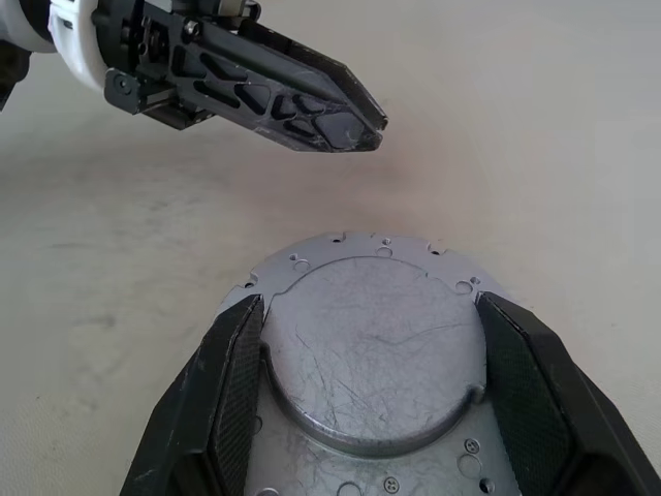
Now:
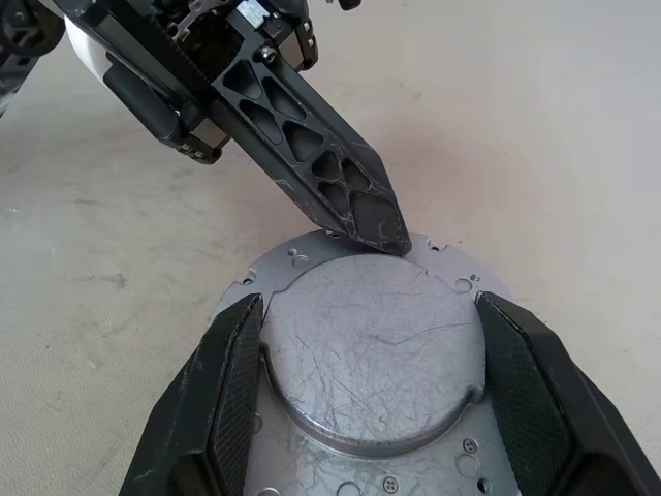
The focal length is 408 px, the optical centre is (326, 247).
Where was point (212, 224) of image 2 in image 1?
[194, 253]
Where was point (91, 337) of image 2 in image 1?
[83, 381]
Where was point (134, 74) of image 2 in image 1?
moved
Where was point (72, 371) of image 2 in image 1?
[67, 418]
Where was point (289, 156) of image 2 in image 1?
moved
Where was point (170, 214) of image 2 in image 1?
[152, 248]
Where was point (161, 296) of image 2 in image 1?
[150, 330]
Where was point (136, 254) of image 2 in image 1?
[121, 292]
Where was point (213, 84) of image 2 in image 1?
moved
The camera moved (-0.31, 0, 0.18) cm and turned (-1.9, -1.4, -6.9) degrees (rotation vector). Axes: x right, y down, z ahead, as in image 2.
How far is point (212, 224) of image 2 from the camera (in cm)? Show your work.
In image 1: (194, 253)
Lens distortion: small
With the camera's turn undone = (194, 253) rotated by (1.9, 1.4, 6.9) degrees = (206, 224)
Shift in x = 206 - 212 = -6 px, too small to triangulate
Depth ≈ 17.7 cm
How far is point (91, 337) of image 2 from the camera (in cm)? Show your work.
In image 1: (83, 381)
Lens distortion: small
With the camera's turn undone = (83, 381) rotated by (1.9, 1.4, 6.9) degrees = (85, 336)
Shift in x = 85 - 91 = -6 px, too small to triangulate
Depth ≈ 13.9 cm
